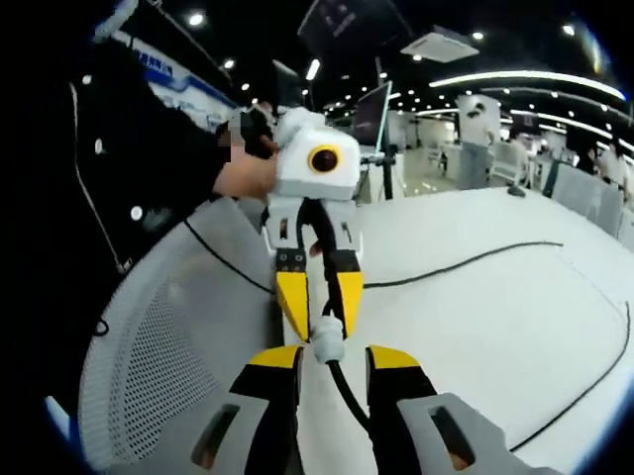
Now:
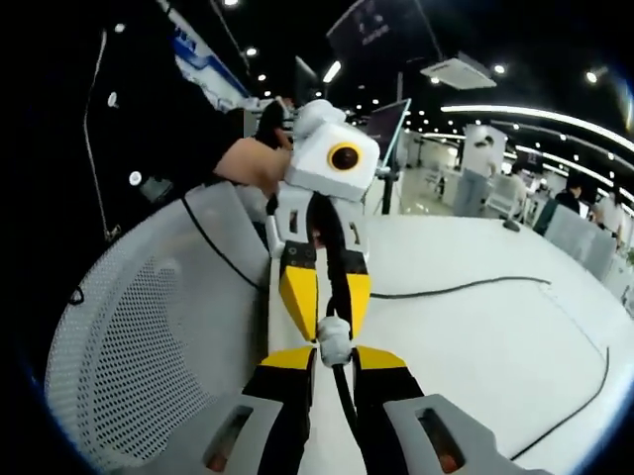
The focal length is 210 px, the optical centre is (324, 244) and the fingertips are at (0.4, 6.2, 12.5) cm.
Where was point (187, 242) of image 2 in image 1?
[195, 260]
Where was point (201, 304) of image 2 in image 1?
[216, 315]
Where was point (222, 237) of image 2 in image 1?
[228, 249]
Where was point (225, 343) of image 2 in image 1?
[242, 347]
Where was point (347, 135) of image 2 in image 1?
[323, 137]
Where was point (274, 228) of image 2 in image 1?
[266, 237]
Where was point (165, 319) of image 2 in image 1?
[183, 334]
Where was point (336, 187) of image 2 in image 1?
[322, 190]
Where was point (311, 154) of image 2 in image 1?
[292, 162]
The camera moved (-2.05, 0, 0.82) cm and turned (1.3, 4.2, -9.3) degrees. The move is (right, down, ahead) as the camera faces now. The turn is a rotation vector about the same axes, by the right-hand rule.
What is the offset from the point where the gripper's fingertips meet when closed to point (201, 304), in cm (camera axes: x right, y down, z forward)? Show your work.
In image 1: (216, 315)
Lens distortion: large, but it mostly cancels out here
Without the rotation = (216, 315) rotated by (-1.3, -4.2, 9.3) degrees = (184, 303)
Shift in x = 184 − 201 = -17 px
Pixels from centre = 184 − 324 = -140 px
Depth = (focal length × move right − pixels from centre × move ahead) / shift = (210 × (-2.05) − (-140) × 0.82) / (-17) = (-430.5 − (-114.8)) / (-17) = -315.7 / (-17) = 18.6 cm
Right of the camera ≈ -12.9 cm
Down from the camera ≈ 6.2 cm
Offset = (right, down, depth) − fingertips = (-12.9, 6.2, 18.6) − (0.4, 6.2, 12.5) = (-13.3, 0.0, 6.1) cm
Between the fingers? no
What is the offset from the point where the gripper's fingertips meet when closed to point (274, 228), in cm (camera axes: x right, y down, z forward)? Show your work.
In image 1: (266, 237)
Lens distortion: small
Without the rotation = (266, 237) rotated by (-1.3, -4.2, 9.3) degrees = (251, 231)
Shift in x = 251 − 274 = -23 px
Pixels from centre = 251 − 324 = -73 px
Depth = (focal length × move right − pixels from centre × move ahead) / shift = (210 × (-2.05) − (-73) × 0.82) / (-23) = (-430.5 − (-59.86)) / (-23) = -370.64 / (-23) = 16.1 cm
Right of the camera = (x − centre x) × depth / focal length = (274 − 324) × 16.1 / 210 = -3.8 cm
Down from the camera = (y − centre y) × depth / focal length = (228 − 244) × 16.1 / 210 = -1.2 cm
Offset = (right, down, depth) − fingertips = (-3.8, -1.2, 16.1) − (0.4, 6.2, 12.5) = (-4.2, -7.4, 3.6) cm
Between the fingers? no
